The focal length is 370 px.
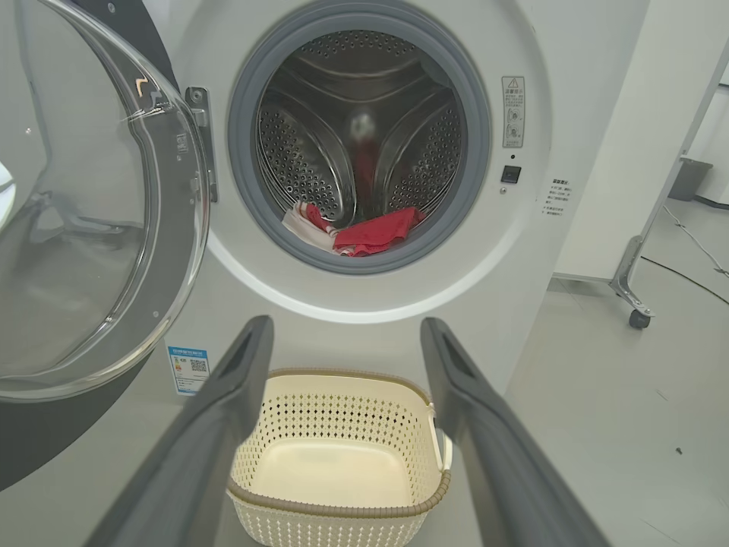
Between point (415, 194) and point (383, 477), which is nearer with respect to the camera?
point (383, 477)

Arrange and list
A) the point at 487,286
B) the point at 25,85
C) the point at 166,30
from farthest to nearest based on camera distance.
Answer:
the point at 487,286 > the point at 166,30 > the point at 25,85

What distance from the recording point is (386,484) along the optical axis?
0.575 metres

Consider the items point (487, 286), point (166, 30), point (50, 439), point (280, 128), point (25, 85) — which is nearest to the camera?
point (25, 85)

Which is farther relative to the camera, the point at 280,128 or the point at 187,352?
the point at 280,128

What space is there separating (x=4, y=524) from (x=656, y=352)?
1418 mm

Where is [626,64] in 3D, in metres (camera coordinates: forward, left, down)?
(0.411, -0.285, -0.228)

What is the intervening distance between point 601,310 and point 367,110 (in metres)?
0.973

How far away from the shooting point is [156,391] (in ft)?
2.270

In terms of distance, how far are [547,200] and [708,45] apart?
0.865 m

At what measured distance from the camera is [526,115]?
17.89 inches

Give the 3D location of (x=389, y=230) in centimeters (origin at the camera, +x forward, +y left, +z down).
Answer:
(57.2, -3.9, -6.4)

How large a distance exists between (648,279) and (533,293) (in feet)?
4.153

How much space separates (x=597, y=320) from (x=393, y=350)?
0.857 metres

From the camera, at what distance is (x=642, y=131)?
100.2 cm

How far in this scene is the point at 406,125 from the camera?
77.6cm

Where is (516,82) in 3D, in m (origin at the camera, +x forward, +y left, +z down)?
(0.438, -0.175, -0.219)

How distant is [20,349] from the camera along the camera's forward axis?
0.257m

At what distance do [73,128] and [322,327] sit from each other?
15.36 inches

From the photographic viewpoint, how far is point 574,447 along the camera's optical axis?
0.689m

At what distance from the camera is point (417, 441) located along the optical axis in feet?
1.868

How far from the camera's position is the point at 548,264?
20.54 inches
